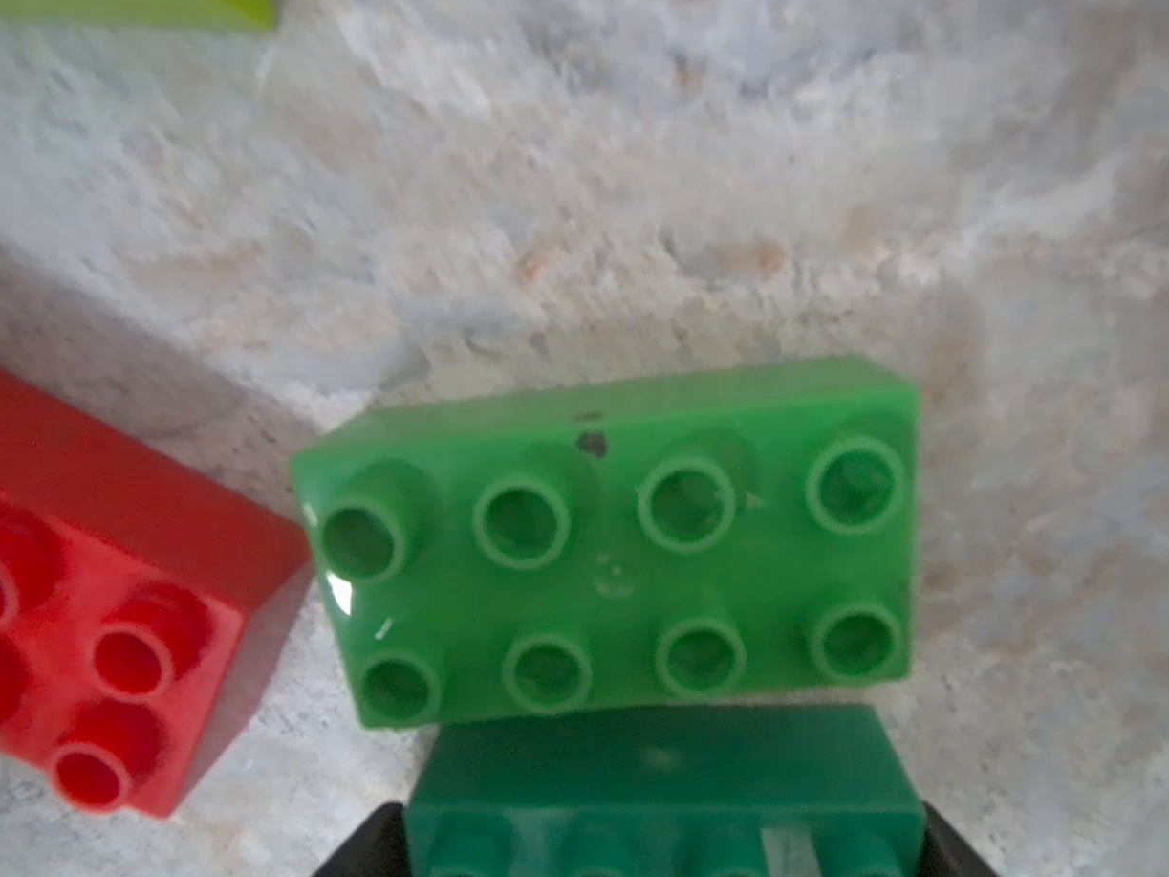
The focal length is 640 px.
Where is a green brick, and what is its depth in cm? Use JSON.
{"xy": [648, 539], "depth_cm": 6.7}
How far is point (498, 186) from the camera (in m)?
0.080
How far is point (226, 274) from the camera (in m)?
0.083
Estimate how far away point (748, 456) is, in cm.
6.5
